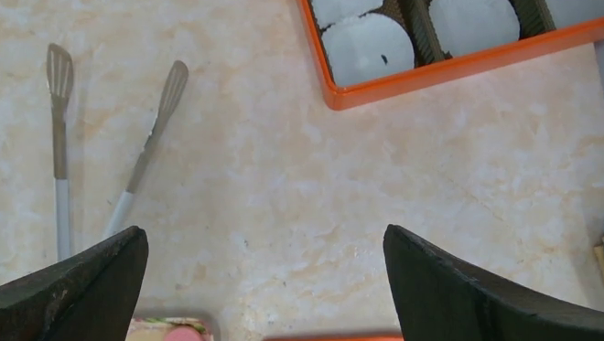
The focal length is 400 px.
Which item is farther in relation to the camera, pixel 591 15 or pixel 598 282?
pixel 591 15

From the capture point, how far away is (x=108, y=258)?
108 mm

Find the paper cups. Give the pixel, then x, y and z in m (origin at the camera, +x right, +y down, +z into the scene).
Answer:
[367,49], at (0.069, -0.128, 0.429)

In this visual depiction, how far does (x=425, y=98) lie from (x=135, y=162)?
316mm

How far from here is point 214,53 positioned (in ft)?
1.433

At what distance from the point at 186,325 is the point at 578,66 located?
18.95 inches

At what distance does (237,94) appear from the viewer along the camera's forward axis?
42.9cm

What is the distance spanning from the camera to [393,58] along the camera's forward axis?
427 millimetres

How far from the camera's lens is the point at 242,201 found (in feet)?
1.353

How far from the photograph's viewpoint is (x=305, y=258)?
402 millimetres

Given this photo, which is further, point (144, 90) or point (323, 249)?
point (144, 90)

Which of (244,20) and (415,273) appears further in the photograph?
(244,20)

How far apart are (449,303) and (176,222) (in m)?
0.357

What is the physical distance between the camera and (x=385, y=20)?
430 mm

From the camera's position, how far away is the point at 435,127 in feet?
1.371

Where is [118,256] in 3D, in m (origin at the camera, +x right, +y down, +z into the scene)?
(-0.055, 0.026, 0.115)

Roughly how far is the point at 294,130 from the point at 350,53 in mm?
102

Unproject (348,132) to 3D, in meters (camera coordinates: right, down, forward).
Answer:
(0.048, -0.040, 0.420)
